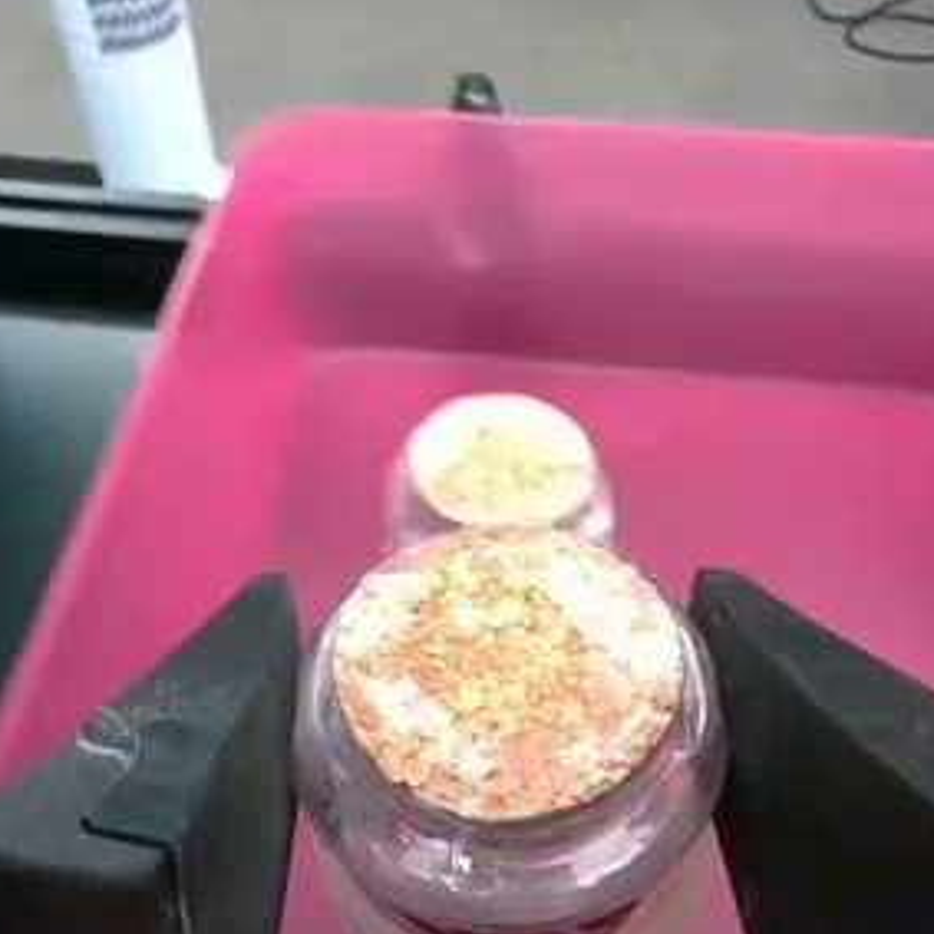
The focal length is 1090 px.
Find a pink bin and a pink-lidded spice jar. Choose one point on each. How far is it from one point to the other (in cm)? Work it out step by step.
Pink bin: pixel (869, 338), depth ≈ 25.2 cm
Pink-lidded spice jar: pixel (509, 737), depth ≈ 8.1 cm
Difference across the image ≈ 11.0 cm
Depth difference = 25.2 - 8.1 = 17.1 cm
Total distance = sqrt(difference across the image^2 + depth difference^2) = sqrt(11.0^2 + 17.1^2) = 20.3 cm
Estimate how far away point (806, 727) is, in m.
0.08
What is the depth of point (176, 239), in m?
0.29
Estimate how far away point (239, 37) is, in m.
2.09
